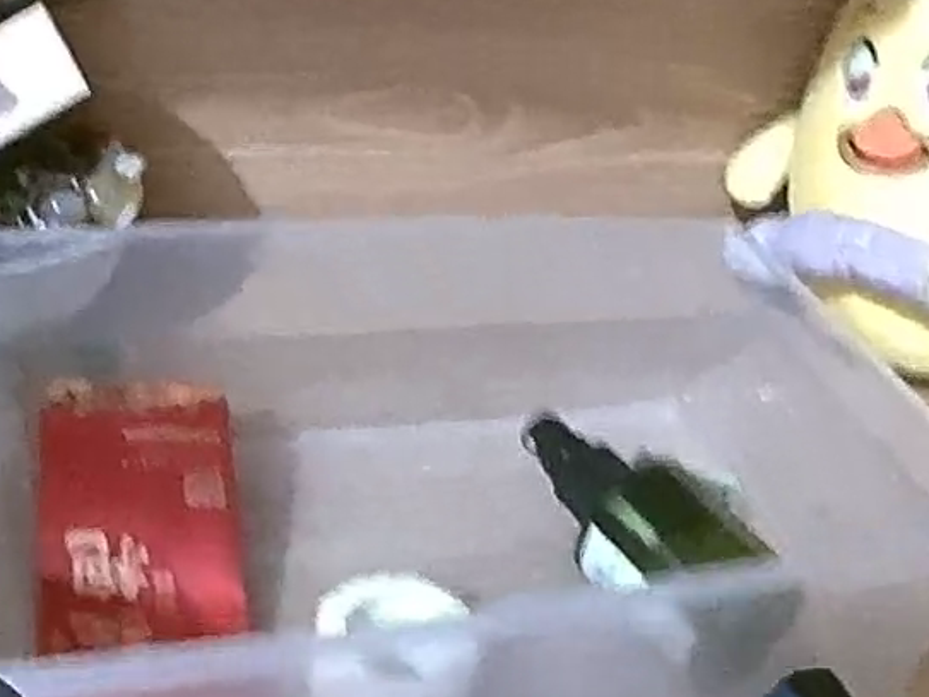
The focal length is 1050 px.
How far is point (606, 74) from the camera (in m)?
0.444
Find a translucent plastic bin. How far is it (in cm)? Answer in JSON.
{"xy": [380, 367], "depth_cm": 34.2}
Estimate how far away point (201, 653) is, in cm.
17.3
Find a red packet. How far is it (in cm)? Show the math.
Pixel: (134, 466)
Endpoints: (39, 520), (235, 502)
Size in the image = √((235 - 39)² + (520 - 502)²) = 197 px
Physical size ≈ 5.4 cm
Distance = focal length × physical size / size in the image = 1050 × 5.4 / 197 = 28.8 cm
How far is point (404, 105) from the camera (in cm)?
42.8
